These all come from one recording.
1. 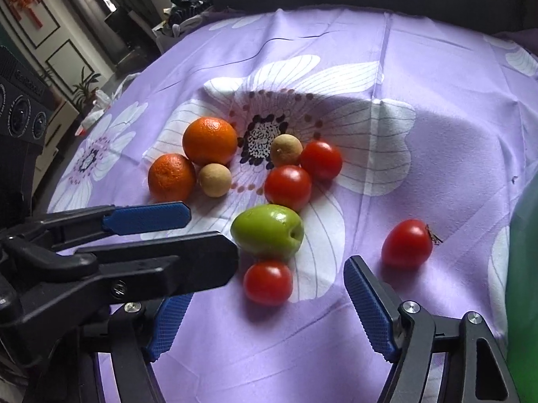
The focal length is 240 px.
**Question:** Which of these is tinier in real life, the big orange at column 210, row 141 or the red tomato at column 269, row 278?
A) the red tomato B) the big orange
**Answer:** A)

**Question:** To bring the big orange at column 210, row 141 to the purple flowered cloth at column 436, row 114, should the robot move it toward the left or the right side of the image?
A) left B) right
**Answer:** B)

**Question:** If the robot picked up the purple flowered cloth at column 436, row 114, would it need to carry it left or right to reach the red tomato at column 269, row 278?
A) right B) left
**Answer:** B)

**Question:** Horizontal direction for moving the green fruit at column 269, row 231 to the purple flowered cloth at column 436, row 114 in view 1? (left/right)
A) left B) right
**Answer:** B)

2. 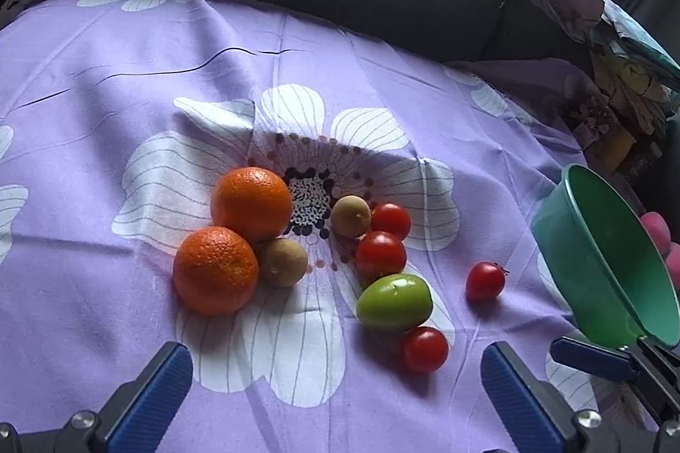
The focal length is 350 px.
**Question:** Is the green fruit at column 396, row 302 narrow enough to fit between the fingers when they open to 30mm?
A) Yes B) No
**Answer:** B)

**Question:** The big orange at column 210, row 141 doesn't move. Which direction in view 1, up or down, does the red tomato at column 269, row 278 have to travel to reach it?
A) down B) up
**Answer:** B)

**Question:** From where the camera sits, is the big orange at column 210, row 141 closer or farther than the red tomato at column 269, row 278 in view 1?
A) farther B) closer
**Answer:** A)

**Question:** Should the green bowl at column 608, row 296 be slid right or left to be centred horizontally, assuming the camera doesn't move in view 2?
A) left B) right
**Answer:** A)

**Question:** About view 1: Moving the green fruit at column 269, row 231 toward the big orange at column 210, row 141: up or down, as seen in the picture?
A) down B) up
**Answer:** B)

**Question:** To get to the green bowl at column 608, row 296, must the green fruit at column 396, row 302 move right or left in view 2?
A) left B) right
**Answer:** B)

